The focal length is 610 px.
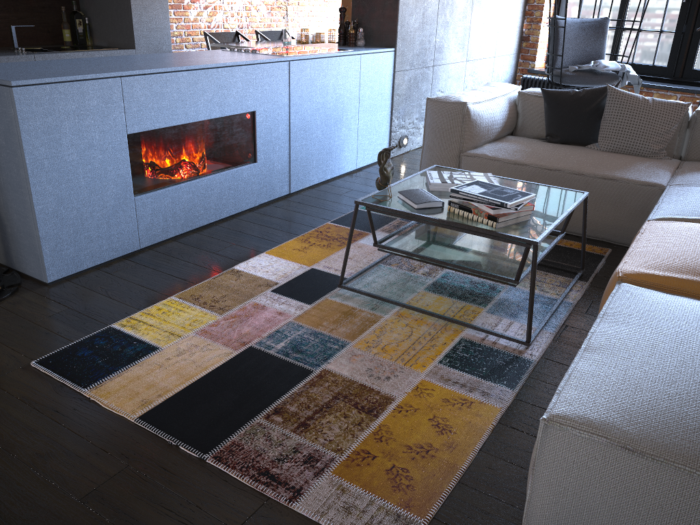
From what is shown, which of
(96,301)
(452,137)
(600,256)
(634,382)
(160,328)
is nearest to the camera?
(634,382)

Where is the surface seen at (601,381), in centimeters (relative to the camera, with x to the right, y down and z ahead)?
(59, 27, 142)

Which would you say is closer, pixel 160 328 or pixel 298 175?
pixel 160 328

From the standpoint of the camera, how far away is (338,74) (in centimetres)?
400

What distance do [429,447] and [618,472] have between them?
22.6 inches

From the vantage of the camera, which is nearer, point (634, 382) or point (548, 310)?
point (634, 382)

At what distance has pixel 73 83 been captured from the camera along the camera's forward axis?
2.45 meters

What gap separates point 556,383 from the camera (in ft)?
6.69

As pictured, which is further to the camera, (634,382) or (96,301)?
(96,301)

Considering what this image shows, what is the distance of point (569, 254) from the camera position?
3.09 meters

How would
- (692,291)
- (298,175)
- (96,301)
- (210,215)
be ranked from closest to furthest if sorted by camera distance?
(692,291)
(96,301)
(210,215)
(298,175)

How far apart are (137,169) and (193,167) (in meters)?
0.35

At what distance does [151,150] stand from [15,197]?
2.11ft

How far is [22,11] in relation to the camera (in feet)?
16.8

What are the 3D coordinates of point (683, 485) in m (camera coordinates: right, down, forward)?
(0.66, 0.43, 1.19)

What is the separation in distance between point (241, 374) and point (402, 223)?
1.68 m

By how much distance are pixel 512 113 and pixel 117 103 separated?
8.12 ft

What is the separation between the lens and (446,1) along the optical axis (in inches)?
198

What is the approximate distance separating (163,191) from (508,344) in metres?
1.80

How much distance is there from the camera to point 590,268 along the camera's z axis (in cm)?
294

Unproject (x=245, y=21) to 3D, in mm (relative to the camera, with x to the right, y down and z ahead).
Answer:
(-1267, -2957, 7320)

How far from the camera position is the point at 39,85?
234 centimetres

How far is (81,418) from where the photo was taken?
70.6 inches
